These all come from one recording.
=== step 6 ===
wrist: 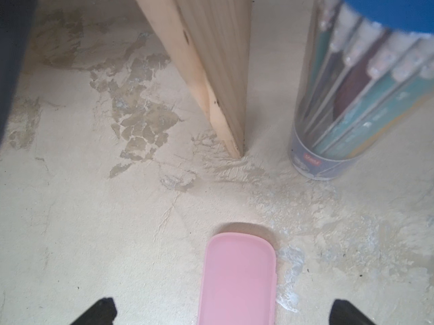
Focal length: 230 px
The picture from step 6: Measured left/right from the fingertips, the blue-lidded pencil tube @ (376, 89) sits 61 mm to the right.
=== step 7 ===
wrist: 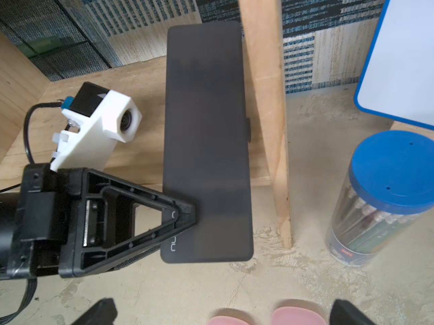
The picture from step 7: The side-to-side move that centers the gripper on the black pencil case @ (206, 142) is 15 mm to the left.
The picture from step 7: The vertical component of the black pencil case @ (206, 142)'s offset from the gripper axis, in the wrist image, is 32 mm up.
